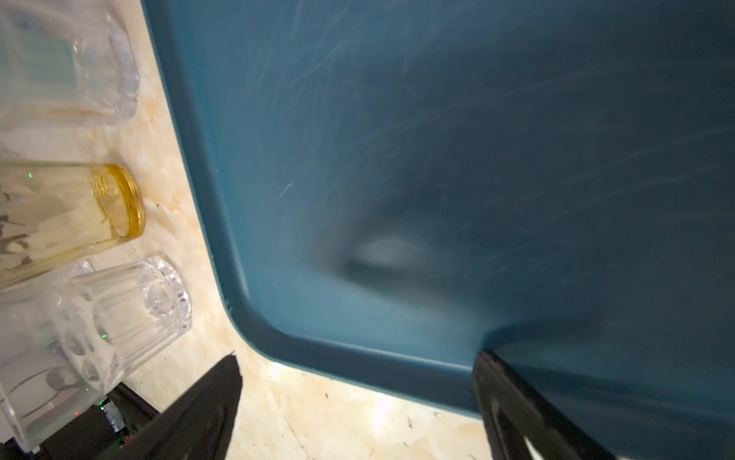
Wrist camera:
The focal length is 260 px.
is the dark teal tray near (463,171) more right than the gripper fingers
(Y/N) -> Y
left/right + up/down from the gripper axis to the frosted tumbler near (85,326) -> You'd move 15.9 centimetres left and 3.5 centimetres down.
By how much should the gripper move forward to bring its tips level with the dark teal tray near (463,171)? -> 2.1 centimetres ahead.
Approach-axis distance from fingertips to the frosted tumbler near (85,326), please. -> Something like 4.9 centimetres.
